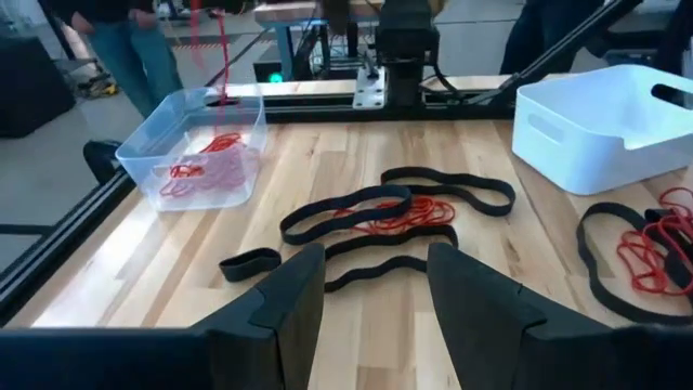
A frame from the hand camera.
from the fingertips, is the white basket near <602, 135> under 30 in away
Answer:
Yes.
